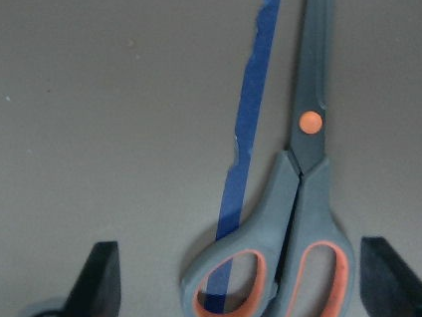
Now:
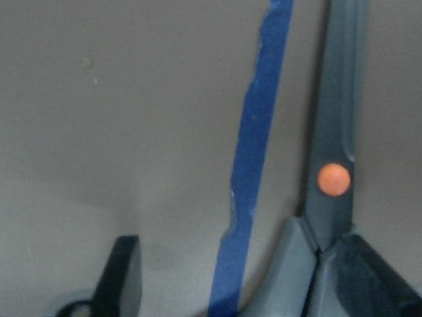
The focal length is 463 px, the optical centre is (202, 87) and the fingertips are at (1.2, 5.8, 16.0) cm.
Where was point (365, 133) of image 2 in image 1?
[333, 89]
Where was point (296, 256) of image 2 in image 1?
[284, 179]
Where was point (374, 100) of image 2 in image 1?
[339, 67]
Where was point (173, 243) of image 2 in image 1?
[193, 175]
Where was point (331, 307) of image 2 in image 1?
[310, 213]
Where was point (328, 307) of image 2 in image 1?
[308, 214]
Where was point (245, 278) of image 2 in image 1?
[245, 198]
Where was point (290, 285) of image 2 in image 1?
[279, 201]
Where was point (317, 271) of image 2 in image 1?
[300, 188]
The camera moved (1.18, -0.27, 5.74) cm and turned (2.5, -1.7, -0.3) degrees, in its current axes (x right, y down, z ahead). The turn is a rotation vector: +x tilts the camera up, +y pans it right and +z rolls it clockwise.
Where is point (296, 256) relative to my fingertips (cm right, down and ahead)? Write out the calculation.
Match in image 1: (284, 179)
Lens distortion: small
Corrected for the turn = (284, 179) rotated by (-2.5, 1.7, 0.3) degrees = (299, 201)
Parallax in y = 201 - 256 = -55 px
Pixels from centre = 201 - 87 = 114 px
Depth = (focal length · move down - pixels from centre · move ahead) / parallax = (463 · (-0.27) - 114 · 5.74) / (-55) = (-125.01 - 654.36) / (-55) = -779.37 / (-55) = 14.2 cm
Right of the camera = (x - centre x) · depth / focal length = (296 - 202) · 14.2 / 463 = 2.9 cm
Down from the camera = (y - centre y) · depth / focal length = (256 - 87) · 14.2 / 463 = 5.2 cm
From the fingertips = (right, down, depth) - fingertips = (2.9, 5.2, 14.2) - (1.2, 5.8, 16.0) = (1.7, -0.6, -1.8) cm
Is that point where the fingertips would close? yes
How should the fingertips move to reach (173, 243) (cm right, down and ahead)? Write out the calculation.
Match in image 1: (193, 175)
Lens distortion: small
Corrected for the turn = (193, 175) rotated by (-2.5, 1.7, 0.3) degrees = (206, 196)
Parallax in y = 196 - 243 = -47 px
Pixels from centre = 196 - 87 = 109 px
Depth = (focal length · move down - pixels from centre · move ahead) / parallax = (463 · (-0.27) - 109 · 5.74) / (-47) = (-125.01 - 625.66) / (-47) = -750.67 / (-47) = 16.0 cm
Right of the camera = (x - centre x) · depth / focal length = (173 - 202) · 16.0 / 463 = -1.0 cm
Down from the camera = (y - centre y) · depth / focal length = (243 - 87) · 16.0 / 463 = 5.4 cm
From the fingertips = (right, down, depth) - fingertips = (-1.0, 5.4, 16.0) - (1.2, 5.8, 16.0) = (-2.2, -0.4, 0.0) cm
Is that point where the fingertips would close? maybe
